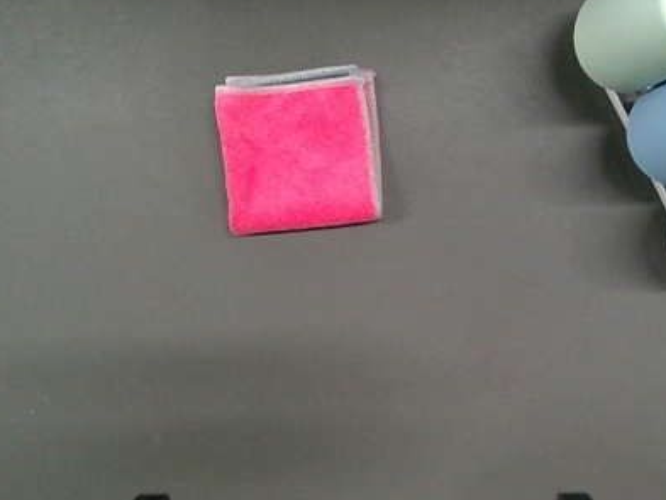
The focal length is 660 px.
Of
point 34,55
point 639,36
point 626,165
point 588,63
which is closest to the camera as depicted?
point 639,36

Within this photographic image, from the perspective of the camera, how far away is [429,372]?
0.54m

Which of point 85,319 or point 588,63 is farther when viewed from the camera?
point 85,319

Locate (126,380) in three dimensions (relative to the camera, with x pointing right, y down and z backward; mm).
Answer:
(-174, 111, -569)

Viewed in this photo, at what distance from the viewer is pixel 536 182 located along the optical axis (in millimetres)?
516

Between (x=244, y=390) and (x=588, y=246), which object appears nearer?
(x=588, y=246)

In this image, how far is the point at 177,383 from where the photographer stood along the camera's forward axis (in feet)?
1.85

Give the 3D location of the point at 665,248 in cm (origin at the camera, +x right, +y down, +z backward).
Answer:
(27.0, -0.2, -51.1)

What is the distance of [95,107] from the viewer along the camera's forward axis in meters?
0.54

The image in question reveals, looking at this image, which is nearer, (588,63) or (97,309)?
(588,63)

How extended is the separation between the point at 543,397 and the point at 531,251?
0.410 ft

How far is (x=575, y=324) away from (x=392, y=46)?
26.8cm

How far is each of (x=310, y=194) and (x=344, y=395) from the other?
0.17 m

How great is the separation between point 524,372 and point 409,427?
4.27 inches

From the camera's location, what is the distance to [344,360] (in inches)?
21.56

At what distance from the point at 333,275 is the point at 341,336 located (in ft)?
0.17

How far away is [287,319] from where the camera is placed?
549 mm

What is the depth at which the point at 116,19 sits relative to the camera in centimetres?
53.4

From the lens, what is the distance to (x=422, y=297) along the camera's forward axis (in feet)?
1.76

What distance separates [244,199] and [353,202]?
85mm

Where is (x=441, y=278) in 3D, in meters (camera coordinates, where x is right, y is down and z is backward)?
(0.089, 0.024, -0.532)

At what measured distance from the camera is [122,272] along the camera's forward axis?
55.8 cm

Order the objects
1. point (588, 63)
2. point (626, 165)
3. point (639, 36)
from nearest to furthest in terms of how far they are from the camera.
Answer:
point (639, 36)
point (588, 63)
point (626, 165)
